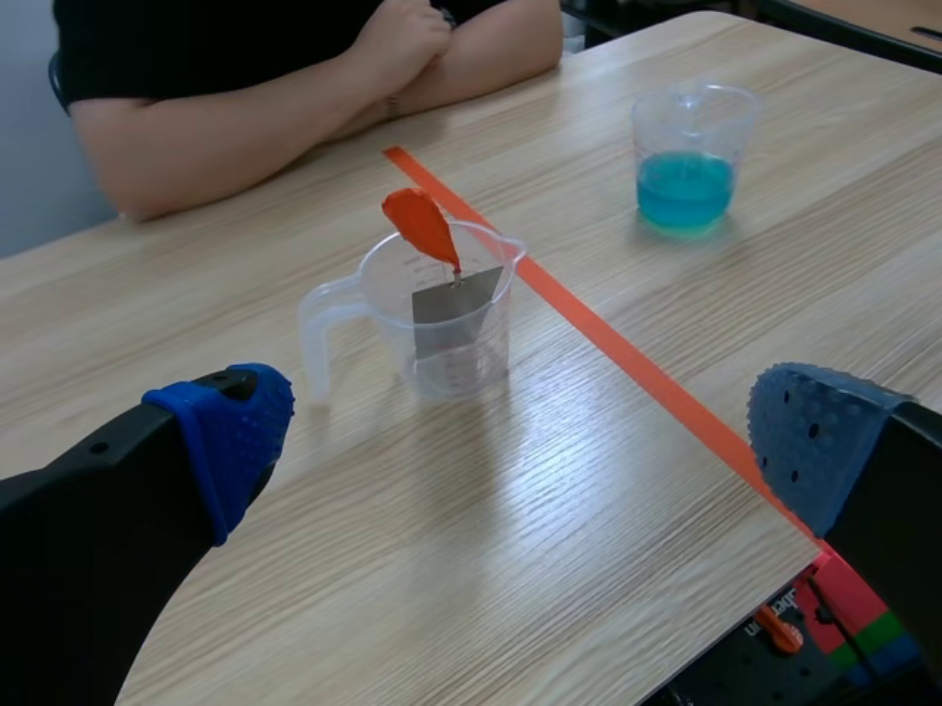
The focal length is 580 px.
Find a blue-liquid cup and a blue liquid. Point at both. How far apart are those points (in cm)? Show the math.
Blue-liquid cup: at (692, 136), depth ≈ 41.6 cm
Blue liquid: at (685, 187), depth ≈ 44.5 cm
Offset across the image ≈ 2.9 cm
Depth offset = 44.5 - 41.6 = 2.9 cm
Total distance = √(offset across the image² + depth offset²) = √(2.9² + 2.9²) = 4.1 cm
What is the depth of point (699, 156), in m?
0.426
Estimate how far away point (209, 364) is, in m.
0.426
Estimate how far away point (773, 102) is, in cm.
61.1
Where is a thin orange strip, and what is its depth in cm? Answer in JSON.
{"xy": [704, 425], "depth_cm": 35.0}
